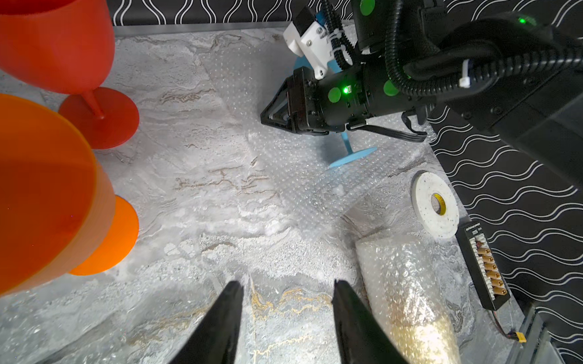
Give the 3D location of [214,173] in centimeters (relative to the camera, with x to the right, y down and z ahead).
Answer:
(-10.2, -1.1, 29.2)

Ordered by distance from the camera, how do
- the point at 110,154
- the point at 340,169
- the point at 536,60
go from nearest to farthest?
the point at 536,60 < the point at 110,154 < the point at 340,169

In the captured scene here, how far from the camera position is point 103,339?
0.698ft

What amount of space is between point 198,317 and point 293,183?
19.3 centimetres

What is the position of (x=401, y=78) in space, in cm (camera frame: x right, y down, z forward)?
(8.9, -7.9, 17.8)

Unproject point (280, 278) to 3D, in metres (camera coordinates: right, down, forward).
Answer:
(-0.015, 0.116, 0.294)

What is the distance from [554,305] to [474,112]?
56.2cm

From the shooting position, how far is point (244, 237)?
289mm

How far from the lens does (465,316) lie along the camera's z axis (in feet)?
1.352

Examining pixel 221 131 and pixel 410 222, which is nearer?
pixel 221 131

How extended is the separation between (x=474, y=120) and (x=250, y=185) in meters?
0.248

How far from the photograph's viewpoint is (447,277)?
0.421 metres

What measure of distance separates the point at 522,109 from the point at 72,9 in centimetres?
29.6

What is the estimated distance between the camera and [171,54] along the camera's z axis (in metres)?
0.308

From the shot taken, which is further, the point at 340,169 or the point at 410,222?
the point at 410,222

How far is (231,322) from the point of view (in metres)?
0.084

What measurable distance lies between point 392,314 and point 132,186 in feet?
1.114

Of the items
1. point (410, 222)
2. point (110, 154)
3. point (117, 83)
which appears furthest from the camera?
point (410, 222)

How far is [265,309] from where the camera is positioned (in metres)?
0.278

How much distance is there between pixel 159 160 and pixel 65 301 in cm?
14.8

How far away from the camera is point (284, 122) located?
32.4 cm

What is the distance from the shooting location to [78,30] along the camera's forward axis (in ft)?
0.440

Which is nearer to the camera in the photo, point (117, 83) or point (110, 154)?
point (110, 154)
